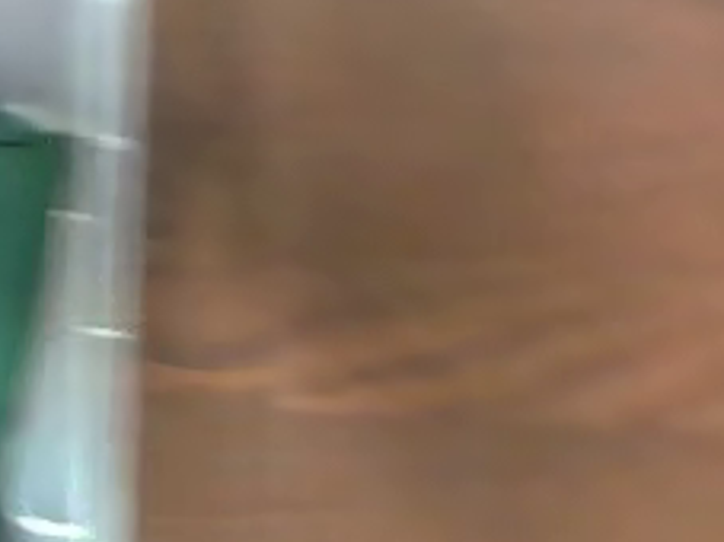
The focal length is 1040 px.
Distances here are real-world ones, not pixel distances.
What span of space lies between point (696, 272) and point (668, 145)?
0.191 feet

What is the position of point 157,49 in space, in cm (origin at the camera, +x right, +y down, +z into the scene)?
(-8.4, -9.1, 41.9)

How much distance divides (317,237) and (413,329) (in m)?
0.05

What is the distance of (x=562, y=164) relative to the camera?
45.2 cm

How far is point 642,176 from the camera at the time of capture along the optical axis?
0.46 m

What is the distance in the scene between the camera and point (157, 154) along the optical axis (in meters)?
0.40

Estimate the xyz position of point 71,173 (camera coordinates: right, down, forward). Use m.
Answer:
(-0.074, -0.025, 0.256)

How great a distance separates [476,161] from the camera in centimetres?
44.2

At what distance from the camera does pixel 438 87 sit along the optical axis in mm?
447

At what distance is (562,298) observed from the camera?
0.43 meters

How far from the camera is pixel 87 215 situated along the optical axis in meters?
0.26

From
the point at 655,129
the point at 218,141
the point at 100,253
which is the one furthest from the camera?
the point at 655,129

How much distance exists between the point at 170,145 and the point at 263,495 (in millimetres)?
142

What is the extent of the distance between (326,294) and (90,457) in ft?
0.59

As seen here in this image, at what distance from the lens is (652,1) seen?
1.611 ft

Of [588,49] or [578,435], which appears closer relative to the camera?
[578,435]

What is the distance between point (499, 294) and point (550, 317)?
0.02 m

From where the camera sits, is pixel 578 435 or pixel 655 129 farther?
pixel 655 129

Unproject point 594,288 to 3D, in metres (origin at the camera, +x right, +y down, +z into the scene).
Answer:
(0.093, 0.007, 0.437)

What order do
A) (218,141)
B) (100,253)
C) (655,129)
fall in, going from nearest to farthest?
(100,253) < (218,141) < (655,129)

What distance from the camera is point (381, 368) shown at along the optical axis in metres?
0.40

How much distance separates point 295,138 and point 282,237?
0.142ft

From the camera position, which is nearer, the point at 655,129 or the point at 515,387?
the point at 515,387
